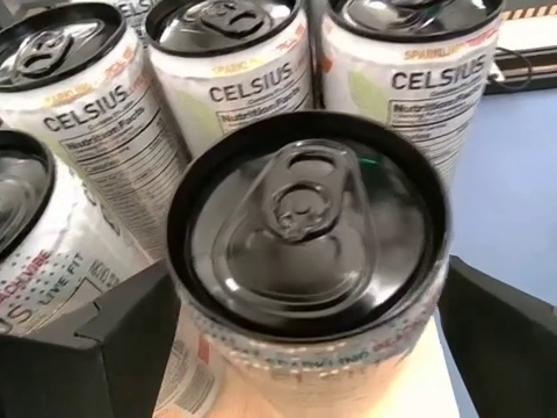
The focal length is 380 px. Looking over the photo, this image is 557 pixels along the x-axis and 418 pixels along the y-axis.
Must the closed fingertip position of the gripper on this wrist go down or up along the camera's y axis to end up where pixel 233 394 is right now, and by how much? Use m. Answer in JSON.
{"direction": "down", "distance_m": 0.077}

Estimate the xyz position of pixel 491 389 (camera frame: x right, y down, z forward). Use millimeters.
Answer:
(46, 39, 81)

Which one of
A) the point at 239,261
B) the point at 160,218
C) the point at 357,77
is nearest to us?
the point at 239,261

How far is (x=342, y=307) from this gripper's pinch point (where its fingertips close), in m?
0.032

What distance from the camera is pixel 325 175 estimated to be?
9.1 centimetres

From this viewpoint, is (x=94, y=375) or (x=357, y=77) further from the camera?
(x=357, y=77)

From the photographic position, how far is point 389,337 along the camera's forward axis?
80mm

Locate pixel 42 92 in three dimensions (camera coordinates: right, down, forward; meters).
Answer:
(-0.073, -0.036, 0.116)

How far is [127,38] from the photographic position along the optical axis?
12.8 cm

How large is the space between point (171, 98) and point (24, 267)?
0.242 ft

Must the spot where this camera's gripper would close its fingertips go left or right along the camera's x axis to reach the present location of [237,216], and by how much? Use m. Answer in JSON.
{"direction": "left", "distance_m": 0.020}

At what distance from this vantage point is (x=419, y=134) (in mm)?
129

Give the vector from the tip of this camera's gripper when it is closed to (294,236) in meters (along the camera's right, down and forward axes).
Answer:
(-0.007, -0.013, -0.026)

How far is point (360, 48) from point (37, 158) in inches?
3.69

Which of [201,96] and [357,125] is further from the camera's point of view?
[201,96]

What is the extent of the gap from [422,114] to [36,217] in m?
0.113

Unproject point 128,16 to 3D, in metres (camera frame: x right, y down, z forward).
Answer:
(-0.062, -0.079, 0.154)

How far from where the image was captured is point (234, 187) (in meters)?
0.100

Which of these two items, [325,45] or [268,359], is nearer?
[268,359]

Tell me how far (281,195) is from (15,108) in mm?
93

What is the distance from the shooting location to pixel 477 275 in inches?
3.55

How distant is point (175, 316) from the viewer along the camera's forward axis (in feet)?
0.316

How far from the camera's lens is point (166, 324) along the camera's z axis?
0.090 metres

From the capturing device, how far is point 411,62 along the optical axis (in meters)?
0.110

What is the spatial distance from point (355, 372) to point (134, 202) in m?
0.109

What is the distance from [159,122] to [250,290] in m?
0.087

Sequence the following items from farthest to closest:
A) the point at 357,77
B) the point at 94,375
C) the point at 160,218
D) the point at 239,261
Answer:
the point at 160,218, the point at 357,77, the point at 239,261, the point at 94,375
